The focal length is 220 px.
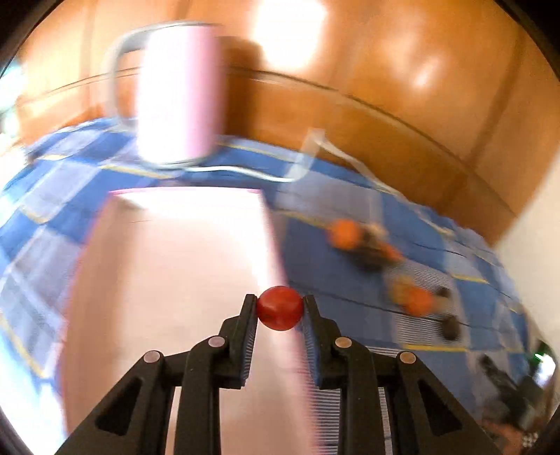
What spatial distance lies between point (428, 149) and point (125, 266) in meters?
0.596

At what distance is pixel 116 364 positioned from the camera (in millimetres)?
118

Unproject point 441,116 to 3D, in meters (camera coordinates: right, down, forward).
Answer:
(0.364, -0.284, 0.311)

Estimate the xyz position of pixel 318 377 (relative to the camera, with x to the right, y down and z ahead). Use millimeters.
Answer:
(14, 46, 63)

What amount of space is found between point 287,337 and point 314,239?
0.152 m

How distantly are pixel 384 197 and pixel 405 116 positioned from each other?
19.6 centimetres

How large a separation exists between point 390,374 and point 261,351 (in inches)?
4.86

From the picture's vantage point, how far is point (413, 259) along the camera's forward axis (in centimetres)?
31.3

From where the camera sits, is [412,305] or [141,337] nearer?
[141,337]

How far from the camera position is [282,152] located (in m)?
0.417

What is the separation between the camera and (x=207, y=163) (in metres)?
0.327

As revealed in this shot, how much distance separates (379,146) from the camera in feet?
1.338

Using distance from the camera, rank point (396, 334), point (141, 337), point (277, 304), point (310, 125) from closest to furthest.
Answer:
1. point (277, 304)
2. point (141, 337)
3. point (396, 334)
4. point (310, 125)

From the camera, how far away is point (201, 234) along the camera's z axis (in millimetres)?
228

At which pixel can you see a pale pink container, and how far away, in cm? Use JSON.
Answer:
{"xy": [167, 279], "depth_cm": 18.4}

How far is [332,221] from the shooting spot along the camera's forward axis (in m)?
0.312

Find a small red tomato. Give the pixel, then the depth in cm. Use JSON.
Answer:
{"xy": [280, 307], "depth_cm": 10.8}

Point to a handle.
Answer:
(128, 42)

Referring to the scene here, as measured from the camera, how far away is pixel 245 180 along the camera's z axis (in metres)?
0.320
